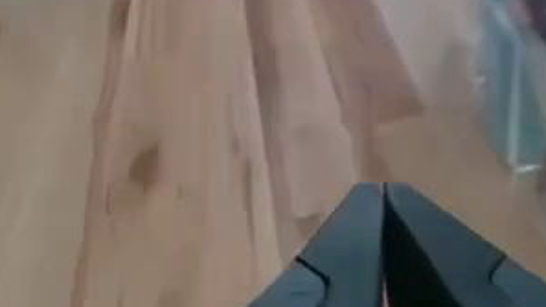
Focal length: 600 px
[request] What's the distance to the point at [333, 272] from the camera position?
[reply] About 7.1 centimeters.
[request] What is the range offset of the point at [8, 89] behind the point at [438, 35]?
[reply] 5.6 centimeters behind.
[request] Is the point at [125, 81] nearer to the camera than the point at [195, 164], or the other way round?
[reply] The point at [195, 164] is nearer.
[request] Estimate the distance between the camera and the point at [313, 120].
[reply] Maybe 32.4 centimeters.
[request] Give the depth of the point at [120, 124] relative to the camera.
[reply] I'd estimate 35.8 centimeters.
